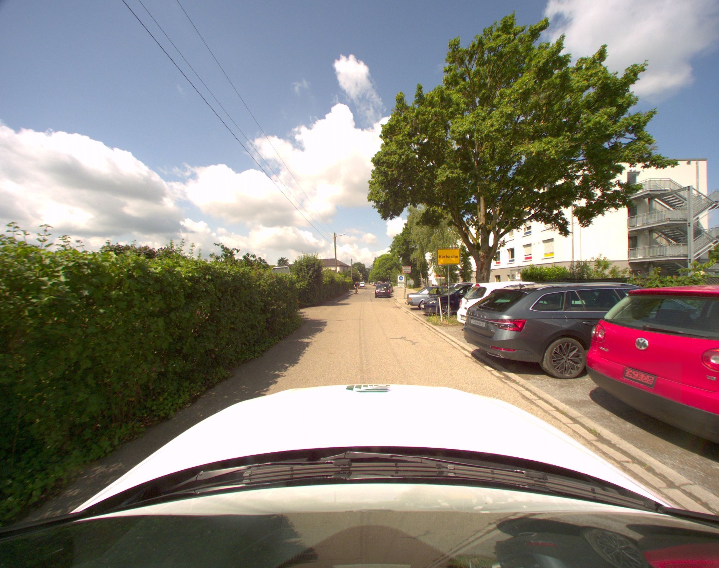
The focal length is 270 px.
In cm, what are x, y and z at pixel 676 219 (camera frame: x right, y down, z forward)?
(2455, -486, 2114)

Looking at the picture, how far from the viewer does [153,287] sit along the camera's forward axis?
10.3ft

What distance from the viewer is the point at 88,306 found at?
254 cm

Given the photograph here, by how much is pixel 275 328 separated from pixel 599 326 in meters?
6.62

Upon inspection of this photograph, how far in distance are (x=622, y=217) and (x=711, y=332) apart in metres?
30.7

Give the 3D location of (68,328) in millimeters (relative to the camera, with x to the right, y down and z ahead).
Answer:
(-2543, 393, 2307)

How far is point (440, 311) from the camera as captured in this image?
475 inches

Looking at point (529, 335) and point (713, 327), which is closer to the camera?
point (713, 327)

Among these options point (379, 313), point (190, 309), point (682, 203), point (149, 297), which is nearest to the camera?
point (149, 297)

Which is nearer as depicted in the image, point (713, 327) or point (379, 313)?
point (713, 327)

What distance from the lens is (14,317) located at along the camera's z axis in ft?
6.26

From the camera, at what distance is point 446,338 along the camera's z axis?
7491mm

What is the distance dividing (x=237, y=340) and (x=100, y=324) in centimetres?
253

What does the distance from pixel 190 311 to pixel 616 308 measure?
5.42 m

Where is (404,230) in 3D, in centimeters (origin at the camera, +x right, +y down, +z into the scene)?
(740, -950, 5007)

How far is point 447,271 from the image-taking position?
84.2 ft

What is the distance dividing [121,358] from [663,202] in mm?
37251

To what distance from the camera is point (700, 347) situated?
222 centimetres

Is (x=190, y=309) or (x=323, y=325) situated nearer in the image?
(x=190, y=309)

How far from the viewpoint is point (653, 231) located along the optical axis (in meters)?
23.6

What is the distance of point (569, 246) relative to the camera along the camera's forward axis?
24.3 meters

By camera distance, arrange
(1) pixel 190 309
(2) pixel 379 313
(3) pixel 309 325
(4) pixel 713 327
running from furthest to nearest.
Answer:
(2) pixel 379 313
(3) pixel 309 325
(1) pixel 190 309
(4) pixel 713 327

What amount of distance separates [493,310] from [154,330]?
5.02 m
